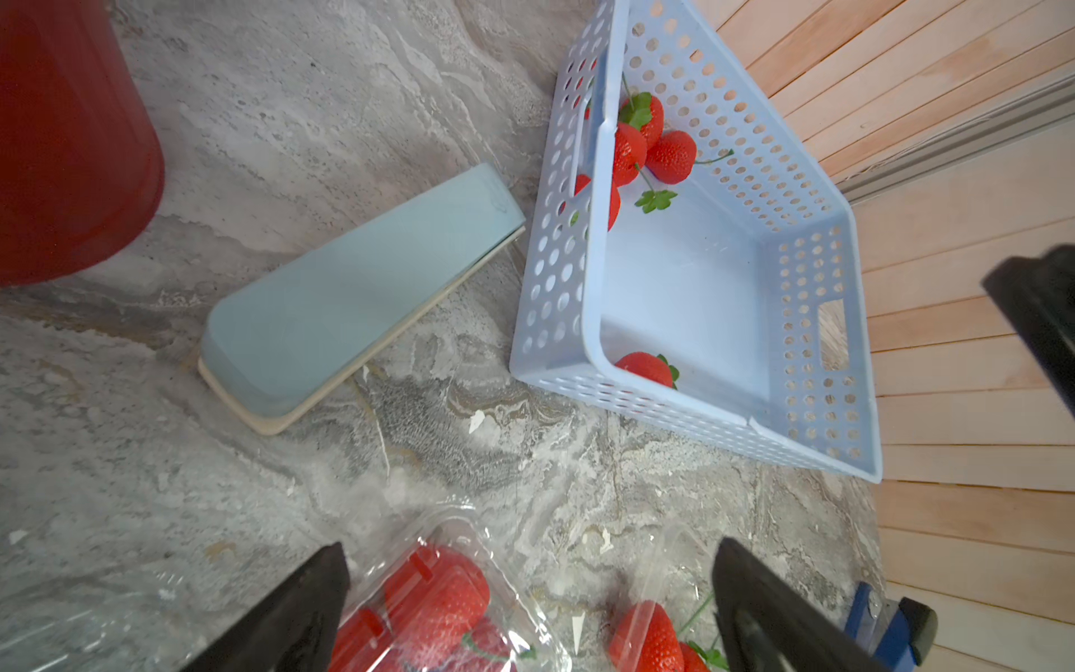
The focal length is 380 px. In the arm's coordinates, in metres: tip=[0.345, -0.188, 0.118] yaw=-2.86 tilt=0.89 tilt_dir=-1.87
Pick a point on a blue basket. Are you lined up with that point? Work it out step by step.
Blue basket: at (559, 233)
Spot straight below the gripper: (405, 504)
Gap right in the image ≈ 0.061 m
Gap up in the image ≈ 0.130 m
Image right, in the arm's axes = (cos(yaw), sin(yaw)) = (cos(-2.86), sin(-2.86)) = (-0.961, -0.278)
Image up, in the arm's axes = (-sin(yaw), cos(yaw)) = (0.278, -0.961)
Move = gap right × image right + gap up × image up = 0.061 × (-0.961, -0.278) + 0.130 × (0.278, -0.961) = (-0.022, -0.142) m
Goal = tip + move = (0.345, -0.188) + (-0.022, -0.142) = (0.323, -0.330) m
Distance to move = √((-0.022)² + (-0.142)²) = 0.144 m
Lined up (within 0.02 m)? 0.144 ≥ 0.02, so no
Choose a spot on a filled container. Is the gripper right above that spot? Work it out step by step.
Filled container: at (454, 524)
Spot straight below the gripper: (405, 504)
Gap right in the image ≈ 0.025 m
Gap up in the image ≈ -0.010 m
Image right, in the arm's axes = (cos(yaw), sin(yaw)) = (cos(-2.86), sin(-2.86)) = (-0.961, -0.278)
Image up, in the arm's axes = (-sin(yaw), cos(yaw)) = (0.278, -0.961)
Move = gap right × image right + gap up × image up = 0.025 × (-0.961, -0.278) + (-0.010) × (0.278, -0.961) = (-0.027, 0.003) m
Goal = tip + move = (0.345, -0.188) + (-0.027, 0.003) = (0.318, -0.185) m
Distance to move = √((-0.027)² + 0.003²) = 0.027 m
Lined up (within 0.02 m)? 0.027 ≥ 0.02, so no
